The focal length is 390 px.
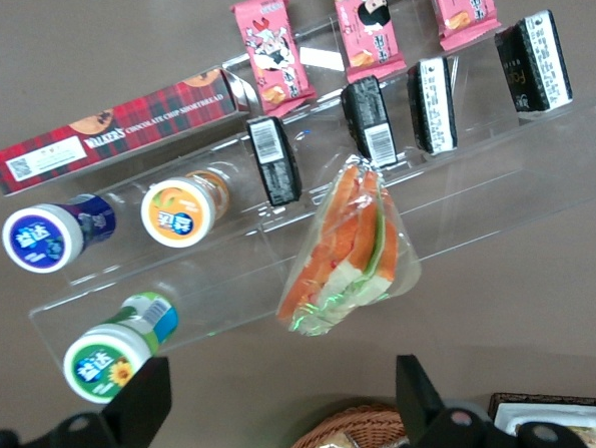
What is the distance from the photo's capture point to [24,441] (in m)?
0.568

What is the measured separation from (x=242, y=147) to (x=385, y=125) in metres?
0.181

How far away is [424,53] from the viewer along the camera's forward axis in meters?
0.427

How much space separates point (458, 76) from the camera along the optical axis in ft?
1.409

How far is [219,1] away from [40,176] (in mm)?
262

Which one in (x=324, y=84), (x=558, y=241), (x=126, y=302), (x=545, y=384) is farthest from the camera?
(x=545, y=384)

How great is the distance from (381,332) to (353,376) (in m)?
0.076

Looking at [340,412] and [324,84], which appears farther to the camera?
[340,412]

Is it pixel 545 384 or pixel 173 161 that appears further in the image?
pixel 545 384

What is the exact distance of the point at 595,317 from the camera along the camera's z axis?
0.489 metres

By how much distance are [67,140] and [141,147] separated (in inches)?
2.65

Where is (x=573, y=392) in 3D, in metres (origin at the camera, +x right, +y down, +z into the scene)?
(0.381, 0.233, 0.514)

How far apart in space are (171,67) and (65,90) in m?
0.130

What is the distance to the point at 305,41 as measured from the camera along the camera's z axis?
43.2 cm

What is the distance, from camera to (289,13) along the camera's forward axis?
428 mm

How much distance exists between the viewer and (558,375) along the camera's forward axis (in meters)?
0.509

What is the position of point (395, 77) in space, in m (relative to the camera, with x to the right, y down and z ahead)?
(0.094, -0.141, 0.368)

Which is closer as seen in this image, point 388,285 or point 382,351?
point 388,285

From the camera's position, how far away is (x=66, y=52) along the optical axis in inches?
17.63

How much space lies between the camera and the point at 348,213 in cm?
25.2

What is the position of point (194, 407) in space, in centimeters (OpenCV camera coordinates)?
(-14.5, 25.9, 54.5)

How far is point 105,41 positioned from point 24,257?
26.5 cm

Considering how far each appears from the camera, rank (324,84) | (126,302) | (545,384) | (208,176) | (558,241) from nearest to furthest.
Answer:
(126,302) < (208,176) < (324,84) < (558,241) < (545,384)
